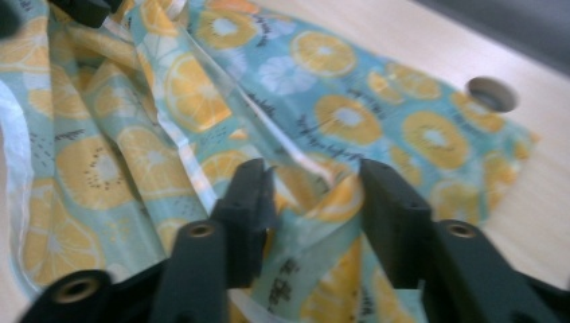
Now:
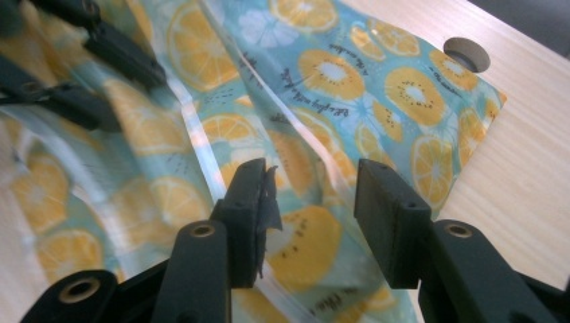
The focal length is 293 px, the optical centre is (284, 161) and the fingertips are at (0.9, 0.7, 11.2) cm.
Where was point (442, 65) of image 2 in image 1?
[464, 107]
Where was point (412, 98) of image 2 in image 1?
[431, 142]
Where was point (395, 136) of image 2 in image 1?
[414, 180]
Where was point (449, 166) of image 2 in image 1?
[475, 211]
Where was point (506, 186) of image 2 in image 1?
[542, 234]
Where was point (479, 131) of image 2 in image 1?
[507, 174]
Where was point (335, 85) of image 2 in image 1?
[350, 130]
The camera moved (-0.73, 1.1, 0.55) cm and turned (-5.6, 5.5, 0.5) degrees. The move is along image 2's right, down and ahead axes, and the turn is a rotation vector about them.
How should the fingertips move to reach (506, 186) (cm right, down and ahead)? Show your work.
Match in image 1: (542, 234)
Lens distortion: small
With the camera's turn undone = (542, 234) rotated by (5.6, -5.5, -0.5) degrees = (492, 198)
Shift in x = 492 − 506 = -14 px
Pixels from centre = 492 − 284 = 208 px
Depth = (focal length × move right − pixels from centre × move ahead) / shift = (293 × (-0.73) − 208 × 0.55) / (-14) = (-213.89 − 114.4) / (-14) = -328.29 / (-14) = 23.4 cm
Right of the camera ≈ 17.9 cm
Down from the camera ≈ 2.0 cm
From the fingertips = (right, down, depth) − fingertips = (17.9, 2.0, 23.4) − (0.9, 0.7, 11.2) = (17.0, 1.3, 12.2) cm
Between the fingers? no
